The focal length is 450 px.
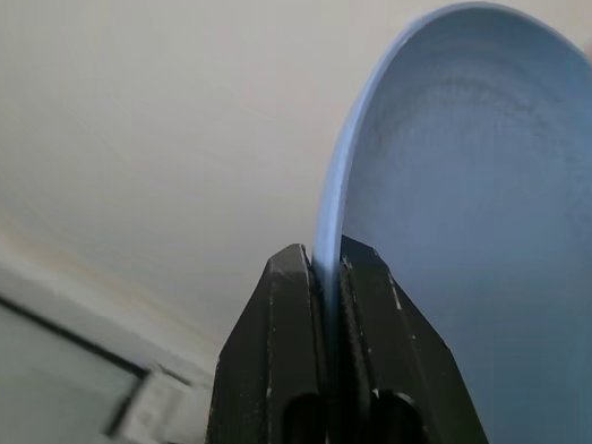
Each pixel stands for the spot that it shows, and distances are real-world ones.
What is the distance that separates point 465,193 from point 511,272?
32 mm

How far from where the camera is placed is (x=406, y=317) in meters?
0.069

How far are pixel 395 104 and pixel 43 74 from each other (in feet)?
2.800

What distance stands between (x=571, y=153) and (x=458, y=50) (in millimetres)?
72

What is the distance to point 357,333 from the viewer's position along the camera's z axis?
0.068 metres

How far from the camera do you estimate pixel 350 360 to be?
67mm

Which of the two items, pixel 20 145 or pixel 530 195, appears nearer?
pixel 530 195

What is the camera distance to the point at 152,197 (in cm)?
85.7

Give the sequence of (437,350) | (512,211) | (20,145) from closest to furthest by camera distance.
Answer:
(437,350), (512,211), (20,145)

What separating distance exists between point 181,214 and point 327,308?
0.827 meters

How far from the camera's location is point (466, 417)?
0.062m

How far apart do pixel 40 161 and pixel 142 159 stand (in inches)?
8.41

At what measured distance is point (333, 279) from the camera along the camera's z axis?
3.05 inches

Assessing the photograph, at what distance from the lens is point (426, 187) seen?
0.136 m

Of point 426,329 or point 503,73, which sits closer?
point 426,329

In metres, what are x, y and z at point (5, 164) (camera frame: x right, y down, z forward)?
(-0.584, -0.115, 0.860)

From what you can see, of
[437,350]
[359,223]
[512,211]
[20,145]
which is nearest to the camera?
[437,350]

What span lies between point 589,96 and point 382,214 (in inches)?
4.56

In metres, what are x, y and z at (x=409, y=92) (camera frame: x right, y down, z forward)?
(0.033, -0.038, 0.133)

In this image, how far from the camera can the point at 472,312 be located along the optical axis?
13.6 centimetres

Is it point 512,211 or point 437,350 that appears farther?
point 512,211

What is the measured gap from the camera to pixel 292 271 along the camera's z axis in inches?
3.08

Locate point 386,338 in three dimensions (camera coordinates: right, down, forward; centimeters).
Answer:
(1.3, 1.7, 6.6)
